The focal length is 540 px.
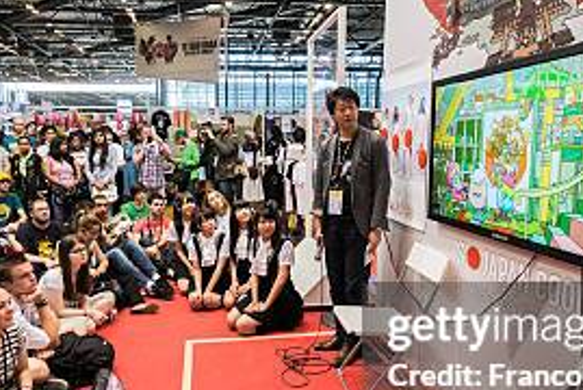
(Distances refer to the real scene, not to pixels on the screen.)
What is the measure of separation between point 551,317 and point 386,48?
269 cm

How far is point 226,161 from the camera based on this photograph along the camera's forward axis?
9077mm

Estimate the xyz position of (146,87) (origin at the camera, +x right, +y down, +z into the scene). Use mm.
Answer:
(-8567, -6208, 30774)

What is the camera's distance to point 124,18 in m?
15.6

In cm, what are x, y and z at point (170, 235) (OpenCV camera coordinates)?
(-155, 51, 663)

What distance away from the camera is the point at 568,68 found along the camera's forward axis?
88.9 inches

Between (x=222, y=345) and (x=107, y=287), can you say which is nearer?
(x=222, y=345)

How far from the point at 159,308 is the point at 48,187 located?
3.24 m

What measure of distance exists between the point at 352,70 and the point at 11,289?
944 inches

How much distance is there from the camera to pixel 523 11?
105 inches

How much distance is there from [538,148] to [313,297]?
3.33 m

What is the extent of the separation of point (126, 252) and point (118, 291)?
1.81 feet

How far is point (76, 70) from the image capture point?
92.1ft

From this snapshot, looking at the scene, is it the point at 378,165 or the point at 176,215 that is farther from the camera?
the point at 176,215

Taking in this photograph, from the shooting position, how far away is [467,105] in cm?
306

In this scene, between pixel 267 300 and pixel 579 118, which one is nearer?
pixel 579 118

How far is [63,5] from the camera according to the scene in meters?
13.7

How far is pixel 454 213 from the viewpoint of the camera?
10.6 ft

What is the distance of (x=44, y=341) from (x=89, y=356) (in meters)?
0.31

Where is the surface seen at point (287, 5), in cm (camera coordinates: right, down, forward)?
(-20, -512, 1472)

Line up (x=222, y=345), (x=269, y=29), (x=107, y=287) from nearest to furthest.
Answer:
(x=222, y=345) → (x=107, y=287) → (x=269, y=29)

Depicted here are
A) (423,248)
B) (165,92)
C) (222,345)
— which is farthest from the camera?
(165,92)

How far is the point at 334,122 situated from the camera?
3926 mm
